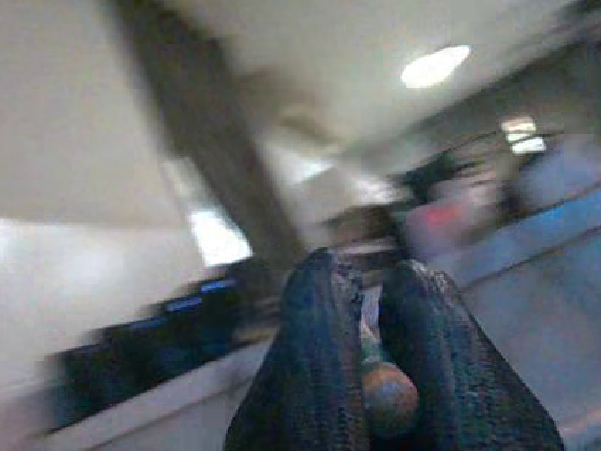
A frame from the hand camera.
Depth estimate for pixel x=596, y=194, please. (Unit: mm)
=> Estimated at 500 millimetres.
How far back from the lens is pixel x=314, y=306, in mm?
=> It's about 75 millimetres away.
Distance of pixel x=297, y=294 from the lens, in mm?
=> Depth: 79 millimetres.
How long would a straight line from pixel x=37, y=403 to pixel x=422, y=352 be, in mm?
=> Close to 920 millimetres.
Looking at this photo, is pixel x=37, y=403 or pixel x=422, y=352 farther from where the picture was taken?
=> Pixel x=37, y=403 is further away.
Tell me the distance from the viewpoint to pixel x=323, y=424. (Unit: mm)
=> Looks like 60 millimetres.
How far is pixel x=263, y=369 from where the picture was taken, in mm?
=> Close to 71 millimetres.
